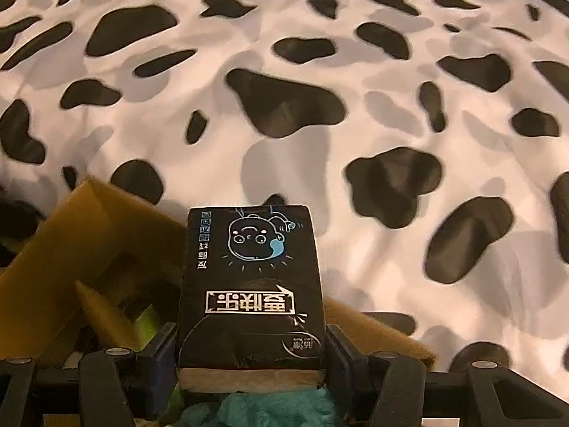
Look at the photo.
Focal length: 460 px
[request] Give a pixel on an open cardboard box, and its distance along the optical axis in cm.
[reply] x=40, y=283, 29.5 centimeters
[request] Jaw opening for the black tissue pack? Answer in cm. Tell me briefly.
[reply] Just about 4.3 centimeters.
